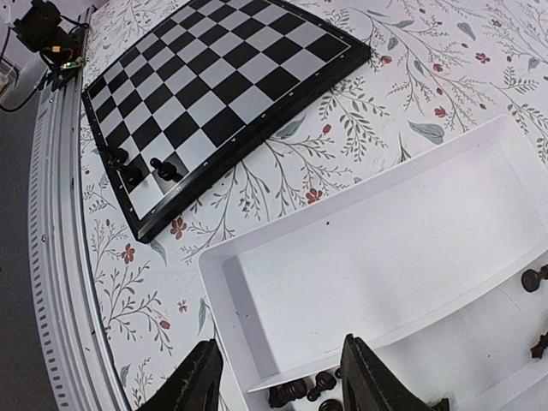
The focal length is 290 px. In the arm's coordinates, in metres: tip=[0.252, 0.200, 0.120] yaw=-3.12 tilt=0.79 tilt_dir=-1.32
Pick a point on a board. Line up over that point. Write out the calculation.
Board: at (227, 68)
Where the gripper would land: (315, 324)
Offset right in the image ≈ -0.070 m
Offset up in the image ≈ 0.239 m
Image right, in the arm's axes = (cos(yaw), sin(yaw)) = (cos(-3.12), sin(-3.12)) = (-1.000, -0.022)
Image up, in the arm's axes = (-sin(yaw), cos(yaw)) = (0.022, -1.000)
Move = offset right · image right + offset up · image up = -0.070 · (-1.000, -0.022) + 0.239 · (0.022, -1.000) = (0.075, -0.237) m
Goal = tip + move = (0.252, 0.200) + (0.075, -0.237) = (0.327, -0.037) m
Distance to move = √(0.075² + (-0.237)²) = 0.249 m
Lined up already (within 0.02 m)? 0.249 ≥ 0.02, so no
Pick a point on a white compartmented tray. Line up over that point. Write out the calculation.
White compartmented tray: at (390, 254)
Where the gripper would land: (315, 324)
Offset right in the image ≈ 0.057 m
Offset up in the image ≈ 0.046 m
Image right, in the arm's axes = (cos(yaw), sin(yaw)) = (cos(-3.12), sin(-3.12)) = (-1.000, -0.022)
Image up, in the arm's axes = (-sin(yaw), cos(yaw)) = (0.022, -1.000)
Move = offset right · image right + offset up · image up = 0.057 · (-1.000, -0.022) + 0.046 · (0.022, -1.000) = (-0.056, -0.047) m
Goal = tip + move = (0.252, 0.200) + (-0.056, -0.047) = (0.196, 0.153) m
Distance to move = √((-0.056)² + (-0.047)²) = 0.073 m
Lined up already (within 0.02 m)? 0.073 ≥ 0.02, so no
